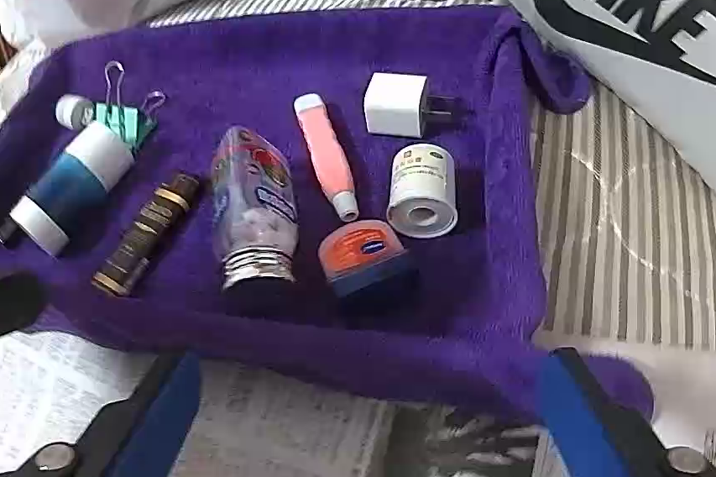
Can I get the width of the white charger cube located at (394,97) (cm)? 2.9 centimetres.
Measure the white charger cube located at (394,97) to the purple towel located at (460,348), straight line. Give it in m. 0.135 metres.
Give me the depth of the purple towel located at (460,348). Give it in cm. 15.9 centimetres.
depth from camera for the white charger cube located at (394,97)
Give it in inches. 9.8 inches.
